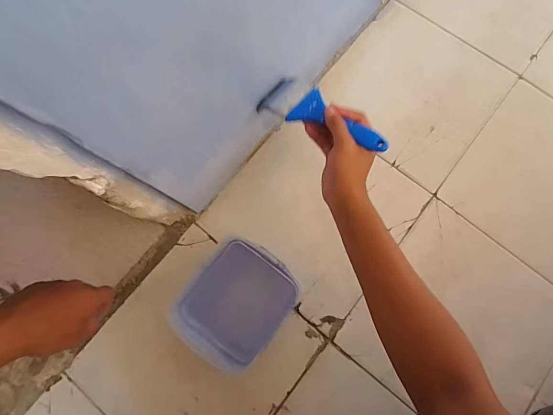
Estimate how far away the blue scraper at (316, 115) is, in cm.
50.6
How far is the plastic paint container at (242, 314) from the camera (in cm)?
56.6
